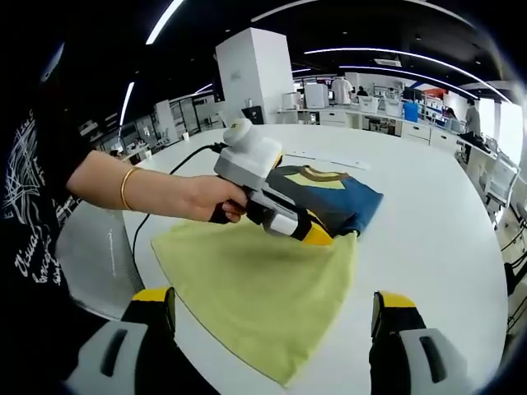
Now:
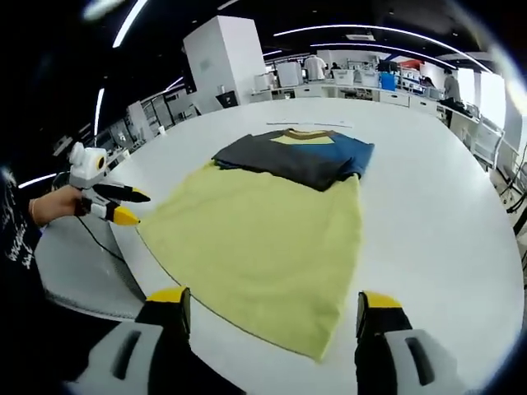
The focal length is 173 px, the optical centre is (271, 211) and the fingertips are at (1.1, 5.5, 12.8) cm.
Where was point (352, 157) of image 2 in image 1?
[356, 213]
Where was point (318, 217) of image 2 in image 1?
[311, 269]
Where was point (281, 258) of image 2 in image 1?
[272, 301]
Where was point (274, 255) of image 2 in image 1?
[267, 297]
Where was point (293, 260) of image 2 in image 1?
[281, 305]
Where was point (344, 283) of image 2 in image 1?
[319, 333]
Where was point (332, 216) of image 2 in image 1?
[324, 270]
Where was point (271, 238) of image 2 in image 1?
[267, 280]
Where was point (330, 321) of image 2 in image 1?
[299, 359]
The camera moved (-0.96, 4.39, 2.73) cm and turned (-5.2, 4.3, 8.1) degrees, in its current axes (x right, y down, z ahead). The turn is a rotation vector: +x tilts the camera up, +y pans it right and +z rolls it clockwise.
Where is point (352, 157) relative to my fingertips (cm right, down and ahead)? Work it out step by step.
Match in image 1: (356, 213)
Lens distortion: too large to triangulate
Estimated depth ≈ 25.6 cm
Right of the camera ≈ 13.3 cm
Down from the camera ≈ -9.0 cm
Offset = (right, down, depth) - fingertips = (13.3, -9.0, 25.6) - (1.1, 5.5, 12.8) = (12.2, -14.5, 12.8) cm
Would the fingertips close on that exact spot? no
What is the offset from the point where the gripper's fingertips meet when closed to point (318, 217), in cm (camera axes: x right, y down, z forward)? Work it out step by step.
Match in image 1: (311, 269)
Lens distortion: too large to triangulate
Estimated depth ≈ 20.1 cm
Right of the camera = (x - centre x) · depth / focal length = (318 - 271) · 20.1 / 173 = 5.5 cm
Down from the camera = (y - centre y) · depth / focal length = (217 - 211) · 20.1 / 173 = 0.7 cm
Offset = (right, down, depth) - fingertips = (5.5, 0.7, 20.1) - (1.1, 5.5, 12.8) = (4.4, -4.8, 7.3) cm
Would the fingertips close on that exact spot? no
